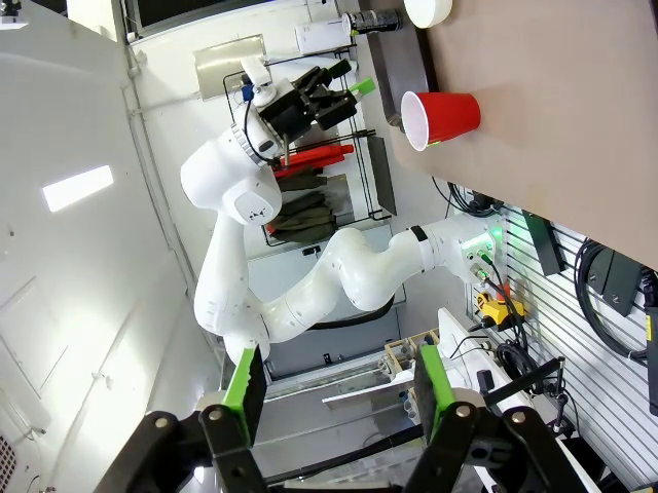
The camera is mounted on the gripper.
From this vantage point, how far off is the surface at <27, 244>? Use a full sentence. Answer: In this image, the depth of the surface at <27, 244> is roughly 1.44 m.
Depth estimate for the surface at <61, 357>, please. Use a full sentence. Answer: The surface at <61, 357> has a depth from the camera of 1.50 m.
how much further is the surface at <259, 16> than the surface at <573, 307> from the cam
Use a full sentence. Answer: Along the optical axis, the surface at <259, 16> lies beyond the surface at <573, 307> by 2.34 m.
